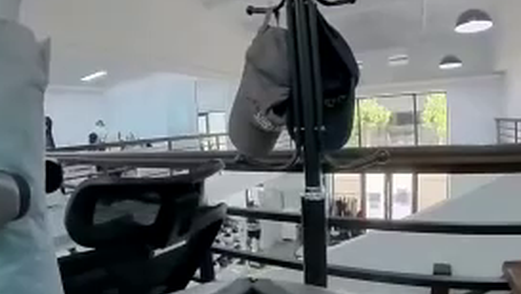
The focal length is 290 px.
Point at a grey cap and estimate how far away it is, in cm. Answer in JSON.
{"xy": [262, 100], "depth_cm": 52.9}
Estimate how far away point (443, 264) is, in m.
2.049
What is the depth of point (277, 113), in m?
0.545
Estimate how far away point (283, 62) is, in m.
0.535
